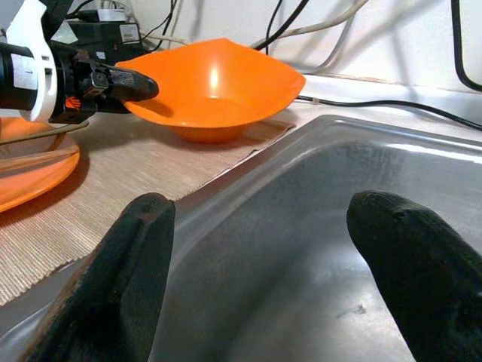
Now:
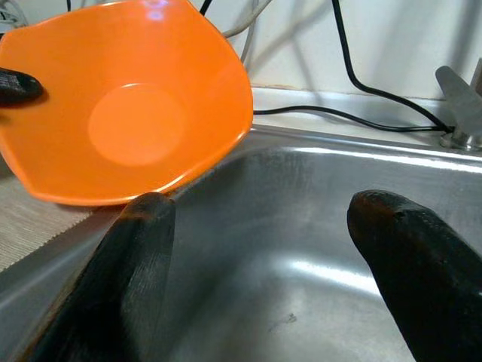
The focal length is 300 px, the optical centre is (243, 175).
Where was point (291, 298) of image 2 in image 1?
[361, 290]
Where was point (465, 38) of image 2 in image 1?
out of view
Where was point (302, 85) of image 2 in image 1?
[396, 79]
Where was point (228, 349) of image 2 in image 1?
[297, 326]
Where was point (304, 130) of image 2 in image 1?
[395, 125]
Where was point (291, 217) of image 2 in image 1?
hidden
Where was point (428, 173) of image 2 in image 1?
out of view
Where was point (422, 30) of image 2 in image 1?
out of view
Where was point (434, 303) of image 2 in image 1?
on the gripper
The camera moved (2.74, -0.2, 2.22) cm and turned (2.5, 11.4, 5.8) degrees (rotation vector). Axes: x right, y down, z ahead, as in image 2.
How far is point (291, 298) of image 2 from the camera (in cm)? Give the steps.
Match in image 1: (361, 290)
Lens distortion: small
With the camera's turn undone = (361, 290) rotated by (-2.5, -11.4, -5.8) degrees = (309, 289)
Shift in x = 309 - 291 = 18 px
Pixels from centre = 309 - 243 = 66 px
Depth = (focal length × move right - pixels from centre × move ahead) / shift = (300 × 2.74 - 66 × 2.22) / 18 = (822 - 146.52) / 18 = 675.48 / 18 = 37.5 cm
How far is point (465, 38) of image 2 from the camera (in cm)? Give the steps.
Match in image 1: out of view, so can't triangulate
Estimated depth ≈ 34.0 cm
